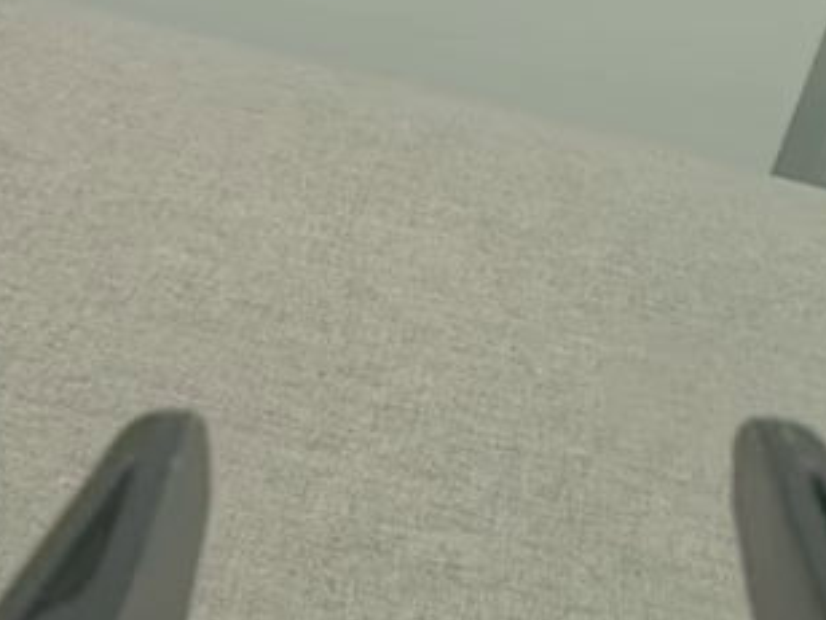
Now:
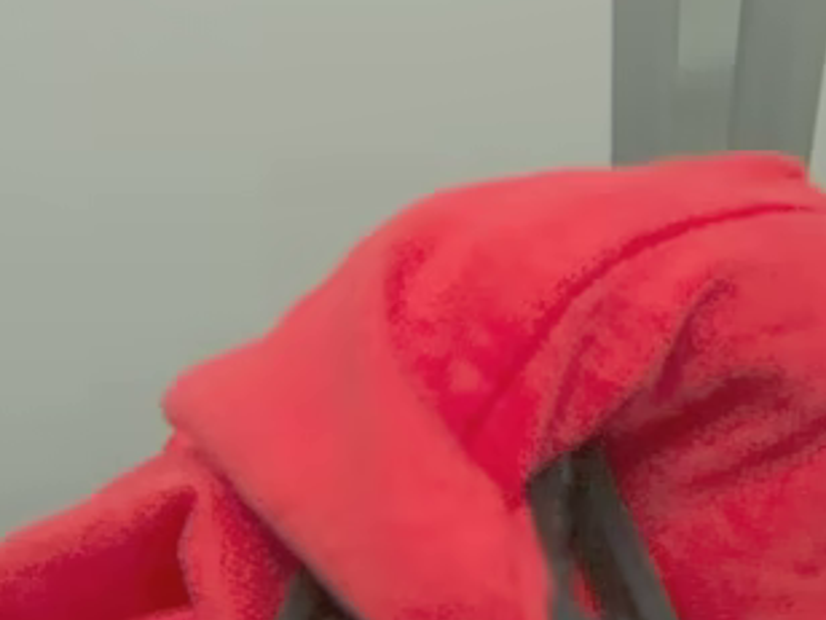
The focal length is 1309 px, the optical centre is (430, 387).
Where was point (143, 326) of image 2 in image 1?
out of view
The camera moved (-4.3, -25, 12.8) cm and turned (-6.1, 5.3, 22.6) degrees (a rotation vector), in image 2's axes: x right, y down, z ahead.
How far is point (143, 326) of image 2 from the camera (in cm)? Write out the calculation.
Same point in image 1: out of view, so can't triangulate
Depth ~ 57.3 cm
